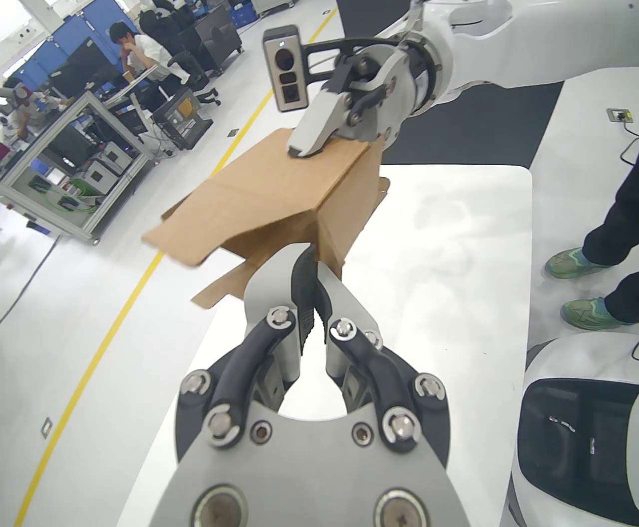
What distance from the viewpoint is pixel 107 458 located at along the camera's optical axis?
4.145 ft

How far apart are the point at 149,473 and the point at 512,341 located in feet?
2.352

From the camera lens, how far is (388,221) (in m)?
0.526

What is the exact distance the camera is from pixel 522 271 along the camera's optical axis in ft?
1.266

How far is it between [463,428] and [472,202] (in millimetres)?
406

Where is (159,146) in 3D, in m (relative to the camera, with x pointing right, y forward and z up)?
(-1.721, 2.622, 1.361)

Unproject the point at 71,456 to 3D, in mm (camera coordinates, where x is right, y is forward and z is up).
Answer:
(-1542, 1343, -1223)

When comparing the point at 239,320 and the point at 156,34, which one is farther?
the point at 156,34

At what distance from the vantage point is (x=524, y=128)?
867 millimetres

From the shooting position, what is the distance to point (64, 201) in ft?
6.961

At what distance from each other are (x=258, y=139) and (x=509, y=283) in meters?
2.310

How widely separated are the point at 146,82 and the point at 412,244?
11.317ft

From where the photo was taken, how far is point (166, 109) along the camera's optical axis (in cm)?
233.1

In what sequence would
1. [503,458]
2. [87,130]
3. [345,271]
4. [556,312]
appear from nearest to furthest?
[503,458] < [345,271] < [556,312] < [87,130]

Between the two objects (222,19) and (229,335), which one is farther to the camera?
(222,19)

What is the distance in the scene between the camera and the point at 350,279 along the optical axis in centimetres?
49.7

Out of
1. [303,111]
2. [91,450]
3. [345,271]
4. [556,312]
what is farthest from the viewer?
[303,111]

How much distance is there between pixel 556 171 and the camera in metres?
1.098

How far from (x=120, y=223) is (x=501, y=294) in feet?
10.140

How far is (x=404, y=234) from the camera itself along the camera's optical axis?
1.636 ft

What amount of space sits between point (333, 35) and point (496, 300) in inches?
148.49

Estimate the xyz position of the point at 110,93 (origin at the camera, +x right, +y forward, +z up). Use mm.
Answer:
(-2049, 2237, 1766)

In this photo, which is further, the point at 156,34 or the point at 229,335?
the point at 156,34
